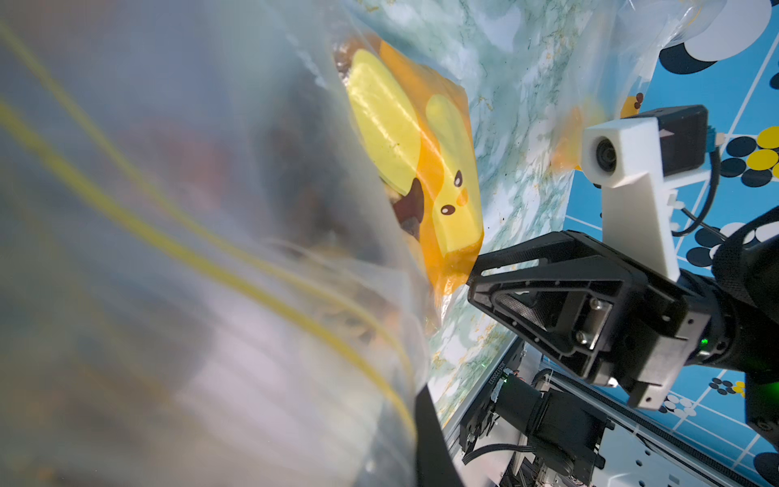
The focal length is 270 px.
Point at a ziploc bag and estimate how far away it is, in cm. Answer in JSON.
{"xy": [409, 105], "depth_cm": 11.0}
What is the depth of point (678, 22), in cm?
28.2
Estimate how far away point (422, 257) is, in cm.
14.4
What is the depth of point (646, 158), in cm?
14.1
